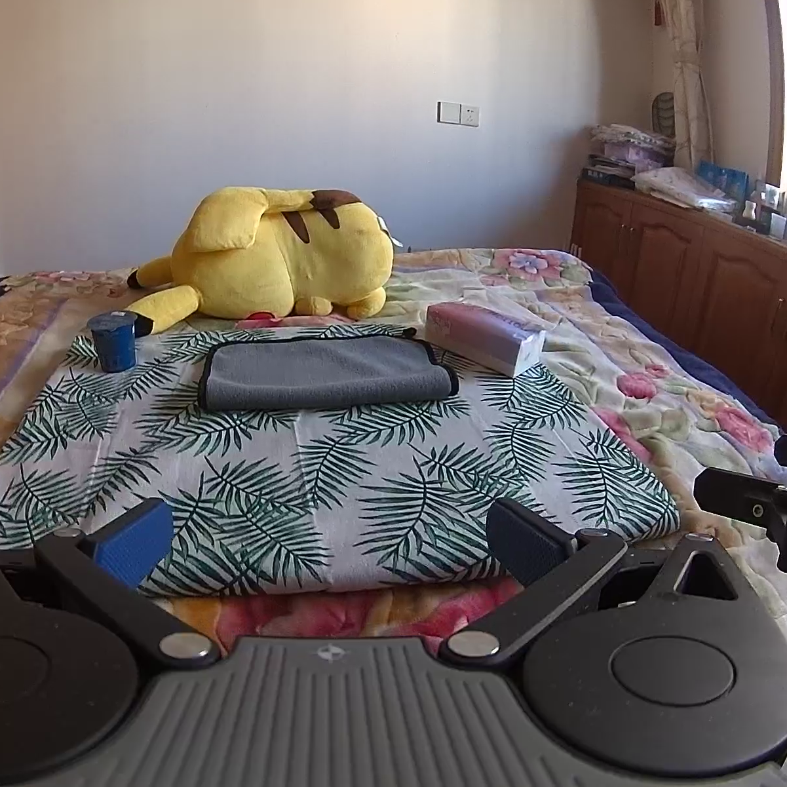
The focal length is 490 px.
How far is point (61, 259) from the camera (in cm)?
168.9
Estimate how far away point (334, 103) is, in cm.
156.3
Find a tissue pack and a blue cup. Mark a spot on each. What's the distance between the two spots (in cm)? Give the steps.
Tissue pack: pixel (487, 335), depth ~ 63.1 cm
Blue cup: pixel (114, 342), depth ~ 57.9 cm
Offset in the image plane ~ 48.8 cm
Depth offset = 63.1 - 57.9 = 5.2 cm
Total distance = sqrt(offset in the image plane**2 + depth offset**2) = sqrt(48.8**2 + 5.2**2) = 49.1 cm
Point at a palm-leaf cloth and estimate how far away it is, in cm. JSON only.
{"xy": [316, 479], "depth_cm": 43.2}
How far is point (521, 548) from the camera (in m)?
0.111
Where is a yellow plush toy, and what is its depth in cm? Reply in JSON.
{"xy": [281, 255], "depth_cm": 79.8}
